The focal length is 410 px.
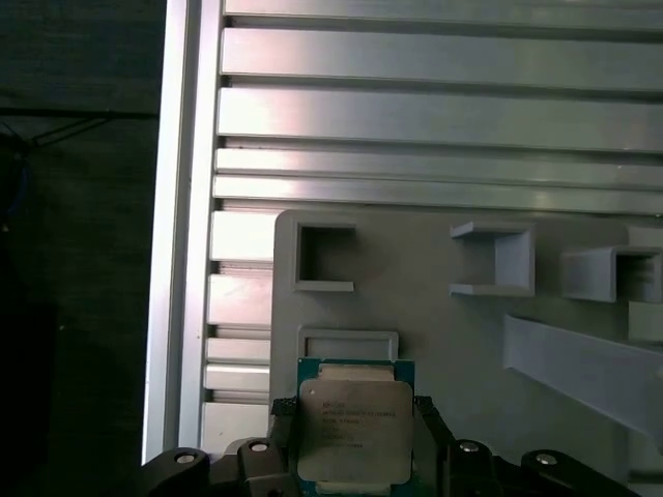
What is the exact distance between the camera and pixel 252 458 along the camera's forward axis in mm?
104

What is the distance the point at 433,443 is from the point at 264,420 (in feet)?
0.509

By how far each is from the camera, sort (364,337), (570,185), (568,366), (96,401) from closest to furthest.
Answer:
1. (568,366)
2. (364,337)
3. (570,185)
4. (96,401)

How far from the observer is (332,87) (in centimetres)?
26.6

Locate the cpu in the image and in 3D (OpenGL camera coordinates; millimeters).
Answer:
[352,427], at (9, -64, -151)

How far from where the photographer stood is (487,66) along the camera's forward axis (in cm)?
26.1

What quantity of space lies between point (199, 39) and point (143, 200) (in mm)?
952

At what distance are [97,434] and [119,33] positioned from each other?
1106 mm

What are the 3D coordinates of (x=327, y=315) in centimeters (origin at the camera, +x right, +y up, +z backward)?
(-0.1, -3.8, -24.9)

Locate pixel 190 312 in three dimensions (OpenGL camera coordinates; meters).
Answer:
(-0.087, -0.037, -0.257)

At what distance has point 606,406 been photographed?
0.159 m

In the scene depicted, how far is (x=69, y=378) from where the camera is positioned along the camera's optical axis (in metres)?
1.085

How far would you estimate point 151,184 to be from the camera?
1.121m

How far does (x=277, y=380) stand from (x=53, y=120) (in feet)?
3.702

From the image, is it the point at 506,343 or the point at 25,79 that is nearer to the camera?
the point at 506,343

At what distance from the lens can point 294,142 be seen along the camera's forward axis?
0.262 metres

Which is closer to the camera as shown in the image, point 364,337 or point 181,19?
point 364,337

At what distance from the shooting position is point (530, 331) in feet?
0.722
